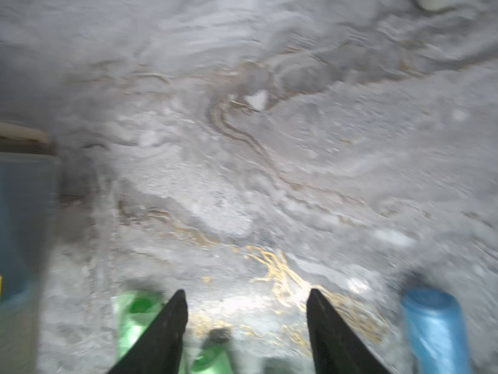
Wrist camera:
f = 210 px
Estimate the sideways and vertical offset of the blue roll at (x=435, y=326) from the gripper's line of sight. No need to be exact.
right: 14 cm and down: 8 cm

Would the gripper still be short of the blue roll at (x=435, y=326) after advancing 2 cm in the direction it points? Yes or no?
yes

